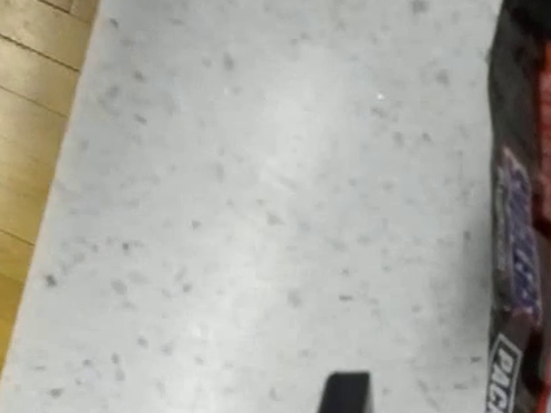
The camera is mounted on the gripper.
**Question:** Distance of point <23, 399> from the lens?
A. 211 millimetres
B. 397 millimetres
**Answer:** A

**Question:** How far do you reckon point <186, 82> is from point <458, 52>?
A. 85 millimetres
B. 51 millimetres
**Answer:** B

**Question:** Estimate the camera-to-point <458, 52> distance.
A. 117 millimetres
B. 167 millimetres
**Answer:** B

